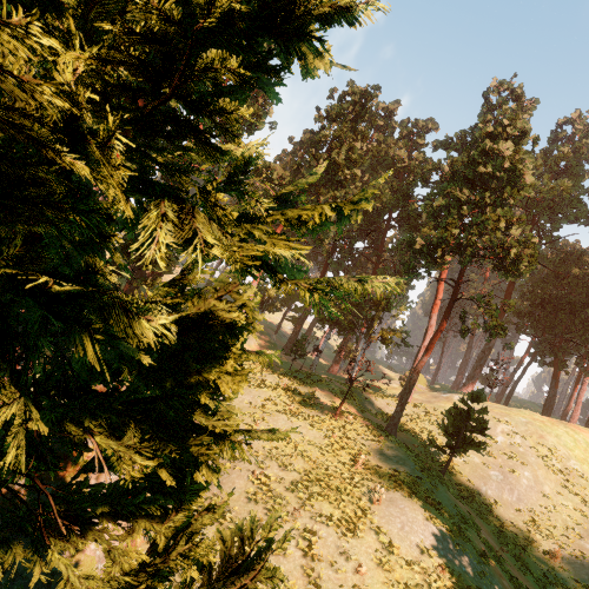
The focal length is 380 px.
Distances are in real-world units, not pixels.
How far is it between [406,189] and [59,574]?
41.7 m

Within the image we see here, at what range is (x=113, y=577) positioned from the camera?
4.31m

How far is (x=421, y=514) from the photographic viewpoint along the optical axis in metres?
16.5

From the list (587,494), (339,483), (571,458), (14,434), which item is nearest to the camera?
(14,434)

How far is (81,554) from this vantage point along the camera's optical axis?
36.9 feet

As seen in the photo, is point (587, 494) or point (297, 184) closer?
point (297, 184)

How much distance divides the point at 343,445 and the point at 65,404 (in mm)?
18955

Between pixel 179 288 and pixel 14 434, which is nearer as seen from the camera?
pixel 14 434

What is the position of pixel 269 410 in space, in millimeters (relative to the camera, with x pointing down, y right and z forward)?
(7051, -1601, 22862)

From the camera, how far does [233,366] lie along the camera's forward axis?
226 inches

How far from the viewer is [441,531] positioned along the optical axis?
1603 cm

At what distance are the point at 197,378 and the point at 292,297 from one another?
57.1 meters

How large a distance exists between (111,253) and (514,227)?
24772mm

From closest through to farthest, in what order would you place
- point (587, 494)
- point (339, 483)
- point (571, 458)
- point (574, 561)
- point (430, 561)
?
1. point (430, 561)
2. point (339, 483)
3. point (574, 561)
4. point (587, 494)
5. point (571, 458)

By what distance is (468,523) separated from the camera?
720 inches

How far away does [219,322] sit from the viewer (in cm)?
508

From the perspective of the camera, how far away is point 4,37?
1.19m

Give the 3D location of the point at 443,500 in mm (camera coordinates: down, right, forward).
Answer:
(10313, 7412, 19302)

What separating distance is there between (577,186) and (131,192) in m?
63.8

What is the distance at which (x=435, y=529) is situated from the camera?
15996 mm

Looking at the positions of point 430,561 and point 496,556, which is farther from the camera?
point 496,556

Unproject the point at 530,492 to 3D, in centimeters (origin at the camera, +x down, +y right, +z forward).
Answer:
(1384, 1637, 2711)

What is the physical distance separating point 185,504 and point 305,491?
1231 centimetres
